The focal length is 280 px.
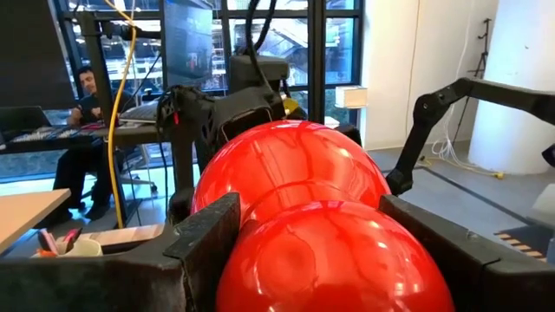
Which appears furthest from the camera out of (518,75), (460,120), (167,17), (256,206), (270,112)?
(460,120)

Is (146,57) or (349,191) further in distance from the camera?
(146,57)

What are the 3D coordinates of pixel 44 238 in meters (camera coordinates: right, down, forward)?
(-0.495, 0.169, 0.584)

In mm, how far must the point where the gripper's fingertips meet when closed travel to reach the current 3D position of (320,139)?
29

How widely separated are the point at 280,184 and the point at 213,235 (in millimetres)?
37

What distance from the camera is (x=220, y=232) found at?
0.083 meters

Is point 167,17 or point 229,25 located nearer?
point 167,17

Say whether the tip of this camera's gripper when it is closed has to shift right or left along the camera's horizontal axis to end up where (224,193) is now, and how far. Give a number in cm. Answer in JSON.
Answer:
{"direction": "left", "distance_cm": 3.3}

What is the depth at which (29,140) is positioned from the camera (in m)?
1.826

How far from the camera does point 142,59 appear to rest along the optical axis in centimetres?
243.4

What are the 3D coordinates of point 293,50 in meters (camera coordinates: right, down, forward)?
(0.129, -1.036, 2.693)

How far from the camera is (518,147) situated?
2.058 m

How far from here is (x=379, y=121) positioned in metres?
2.479

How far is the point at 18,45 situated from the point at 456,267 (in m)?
2.975

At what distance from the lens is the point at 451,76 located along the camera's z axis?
238.4cm

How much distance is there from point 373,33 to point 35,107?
2643 mm

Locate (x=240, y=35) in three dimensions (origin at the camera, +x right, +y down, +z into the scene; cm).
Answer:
(-36.1, -112.3, 256.3)

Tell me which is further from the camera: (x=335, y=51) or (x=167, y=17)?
(x=335, y=51)

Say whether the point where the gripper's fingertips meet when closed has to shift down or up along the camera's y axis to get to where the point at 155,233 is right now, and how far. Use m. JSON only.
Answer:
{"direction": "down", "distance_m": 0.217}

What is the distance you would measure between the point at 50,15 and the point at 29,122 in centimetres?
81.9

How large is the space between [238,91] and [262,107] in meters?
0.074

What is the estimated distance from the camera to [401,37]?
2277 mm

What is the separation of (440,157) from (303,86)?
1.451m

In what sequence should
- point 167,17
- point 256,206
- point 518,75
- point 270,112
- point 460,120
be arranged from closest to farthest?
point 256,206
point 270,112
point 167,17
point 518,75
point 460,120

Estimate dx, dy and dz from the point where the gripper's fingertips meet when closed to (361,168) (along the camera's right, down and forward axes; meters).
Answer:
(0.023, -0.015, 0.005)

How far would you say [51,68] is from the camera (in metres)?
2.168

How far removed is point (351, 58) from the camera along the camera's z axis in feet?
8.305
